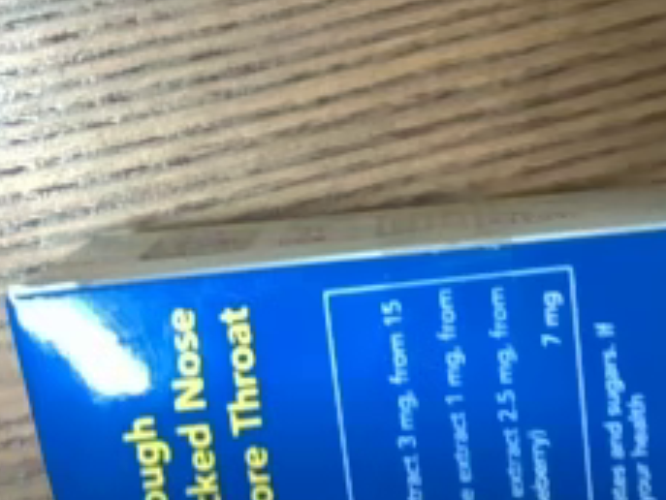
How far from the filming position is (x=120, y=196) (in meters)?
0.124

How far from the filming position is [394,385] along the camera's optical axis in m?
0.090

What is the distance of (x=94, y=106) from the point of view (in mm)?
122

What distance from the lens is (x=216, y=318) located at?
0.301 ft

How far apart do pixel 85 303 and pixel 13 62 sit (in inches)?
1.63

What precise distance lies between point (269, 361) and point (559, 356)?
2.7cm

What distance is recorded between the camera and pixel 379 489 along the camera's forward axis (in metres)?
0.092

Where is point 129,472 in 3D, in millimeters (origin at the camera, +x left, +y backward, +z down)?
(18, -95, 21)

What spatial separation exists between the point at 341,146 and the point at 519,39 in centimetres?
2.5

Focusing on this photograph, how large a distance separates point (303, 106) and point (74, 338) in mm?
41

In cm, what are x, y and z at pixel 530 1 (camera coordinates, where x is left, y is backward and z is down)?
(-2.4, -11.2, -3.0)

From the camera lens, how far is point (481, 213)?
105mm

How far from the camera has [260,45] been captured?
0.387 feet

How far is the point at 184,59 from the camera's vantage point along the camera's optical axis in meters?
0.119

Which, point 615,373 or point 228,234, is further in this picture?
point 228,234

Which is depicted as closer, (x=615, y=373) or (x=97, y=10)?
(x=615, y=373)

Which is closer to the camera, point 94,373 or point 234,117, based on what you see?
point 94,373

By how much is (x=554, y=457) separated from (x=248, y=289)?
0.033 m

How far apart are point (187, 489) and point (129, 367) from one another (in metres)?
0.013

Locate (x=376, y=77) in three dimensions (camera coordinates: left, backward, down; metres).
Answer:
(-0.006, -0.117, -0.021)

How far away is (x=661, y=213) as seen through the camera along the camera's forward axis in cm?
9.1
